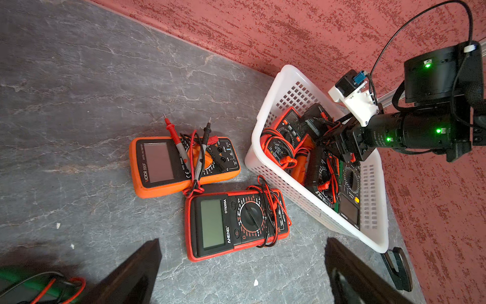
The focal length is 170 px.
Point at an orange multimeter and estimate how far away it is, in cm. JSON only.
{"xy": [161, 174], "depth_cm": 23.4}
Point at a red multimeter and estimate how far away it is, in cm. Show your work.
Position in the image: (228, 220)
Edges: (185, 231), (269, 210)
Size in pixels = sqrt((269 - 185)^2 + (231 - 210)^2) = 87 px
Actual size: about 14.2 cm
Distance = focal length * actual size / size in pixels = 170 * 14.2 / 87 = 27.7 cm
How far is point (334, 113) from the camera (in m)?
0.432
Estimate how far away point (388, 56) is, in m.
0.523
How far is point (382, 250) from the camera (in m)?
0.320
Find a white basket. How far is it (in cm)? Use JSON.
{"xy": [292, 91], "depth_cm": 42.4}
